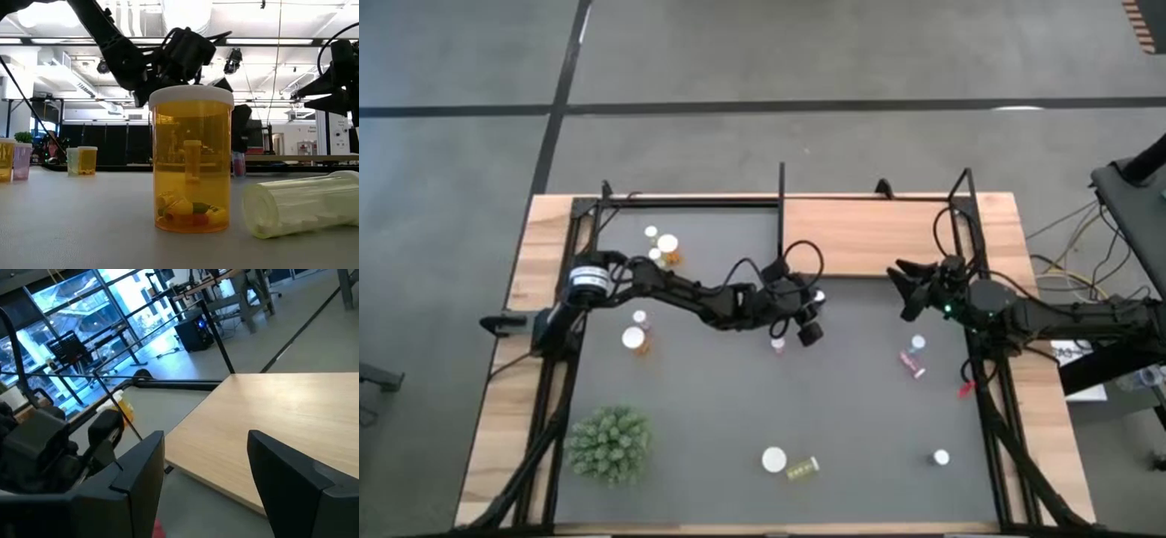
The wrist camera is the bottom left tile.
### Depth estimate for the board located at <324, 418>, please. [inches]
8.4 in

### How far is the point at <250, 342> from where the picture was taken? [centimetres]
266.3 cm

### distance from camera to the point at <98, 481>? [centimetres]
6.4 cm

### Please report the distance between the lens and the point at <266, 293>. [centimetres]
311.1 cm

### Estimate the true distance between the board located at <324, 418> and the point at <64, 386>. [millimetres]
3494 mm

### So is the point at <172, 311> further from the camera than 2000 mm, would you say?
yep

